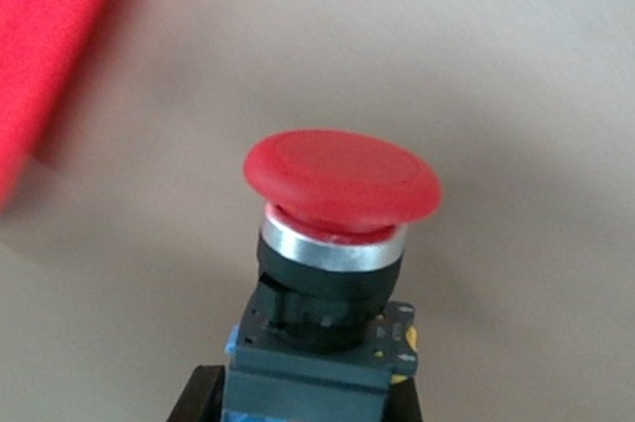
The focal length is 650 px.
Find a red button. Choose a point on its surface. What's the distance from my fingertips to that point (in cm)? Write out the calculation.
Where the fingertips would meet: pixel (301, 403), depth ≈ 16.4 cm
Red button: pixel (345, 183), depth ≈ 12.8 cm
Ahead = object depth − fingertip depth = 12.8 − 16.4 = -3.6 cm
Right of the fingertips ≈ 1.1 cm
Down from the fingertips ≈ -5.7 cm
Distance = √(ahead² + right² + down²) = √((-3.6)² + 1.1² + (-5.7)²) = 6.8 cm
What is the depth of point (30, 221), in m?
0.275
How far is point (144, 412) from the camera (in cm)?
28.8
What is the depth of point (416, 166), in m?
0.146
